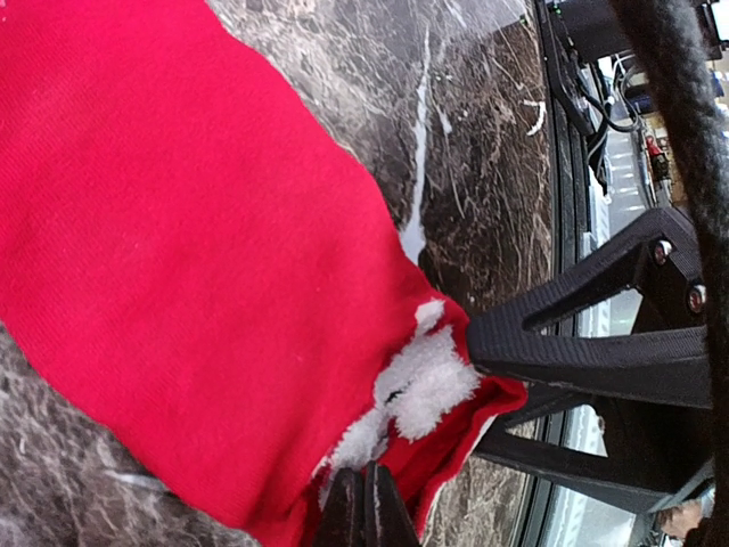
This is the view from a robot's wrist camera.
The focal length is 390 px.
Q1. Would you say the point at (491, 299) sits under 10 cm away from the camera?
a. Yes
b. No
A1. b

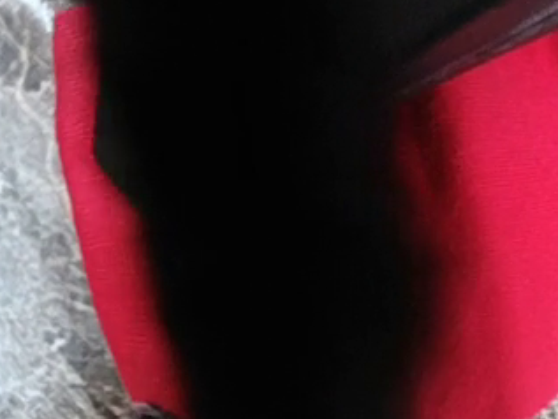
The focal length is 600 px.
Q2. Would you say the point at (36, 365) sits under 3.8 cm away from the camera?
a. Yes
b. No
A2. b

